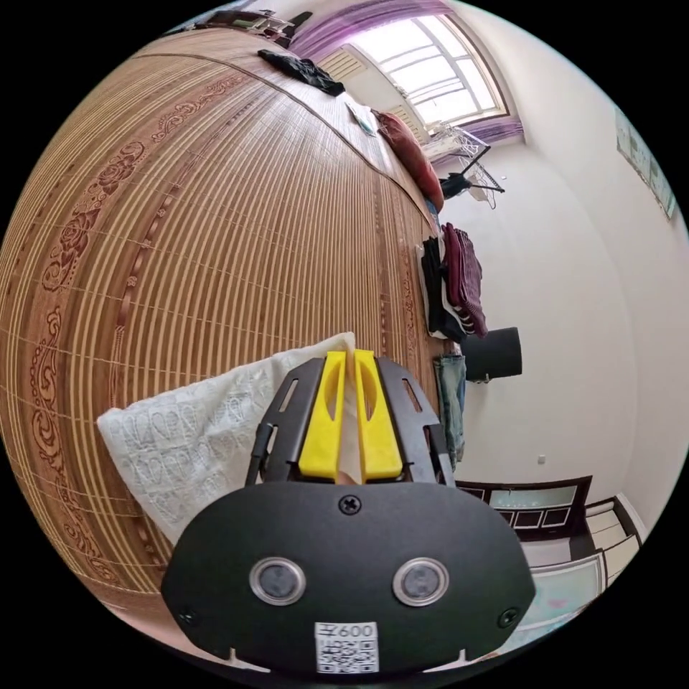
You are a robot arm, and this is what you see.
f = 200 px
The camera depth at the point at (368, 216) is 66 cm.
The camera depth at the point at (288, 205) is 39 cm.
The camera depth at the point at (413, 194) is 109 cm.
The camera depth at the point at (365, 326) is 57 cm.
The camera depth at the point at (205, 368) is 25 cm.
The camera depth at the point at (286, 343) is 37 cm.
